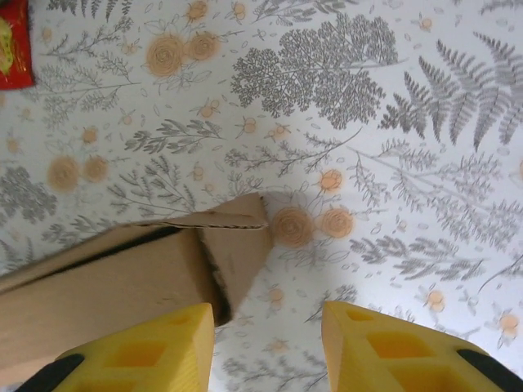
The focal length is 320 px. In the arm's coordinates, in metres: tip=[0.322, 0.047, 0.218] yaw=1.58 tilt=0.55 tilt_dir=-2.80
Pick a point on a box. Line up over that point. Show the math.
Box: at (139, 271)
Where the gripper would land: (309, 251)
Offset right in the picture ≈ -0.062 m
Offset up in the picture ≈ 0.008 m, ignoring height (the point only appears below the landing spot because of the viewpoint)
Picture right, in the arm's axes = (cos(yaw), sin(yaw)) = (cos(1.58), sin(1.58)) = (-0.009, 1.000)
Picture up, in the arm's axes = (-sin(yaw), cos(yaw)) = (-1.000, -0.009)
Move = offset right × picture right + offset up × picture up = -0.062 × (-0.009, 1.000) + 0.008 × (-1.000, -0.009) = (-0.007, -0.062) m
Target = tip + move = (0.322, 0.047) + (-0.007, -0.062) = (0.315, -0.015) m
Length of the move = √((-0.007)² + (-0.062)²) = 0.062 m
Lined up to begin with (within 0.02 m)? 0.062 ≥ 0.02, so no
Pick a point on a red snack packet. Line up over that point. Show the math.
Red snack packet: at (15, 48)
Where the gripper would land: (309, 251)
Offset right in the picture ≈ -0.321 m
Offset up in the picture ≈ 0.226 m
Picture right, in the arm's axes = (cos(yaw), sin(yaw)) = (cos(1.58), sin(1.58)) = (-0.009, 1.000)
Picture up, in the arm's axes = (-sin(yaw), cos(yaw)) = (-1.000, -0.009)
Move = offset right × picture right + offset up × picture up = -0.321 × (-0.009, 1.000) + 0.226 × (-1.000, -0.009) = (-0.223, -0.323) m
Target = tip + move = (0.322, 0.047) + (-0.223, -0.323) = (0.099, -0.276) m
Length of the move = √((-0.223)² + (-0.323)²) = 0.393 m
Lined up to begin with (within 0.02 m)? 0.393 ≥ 0.02, so no
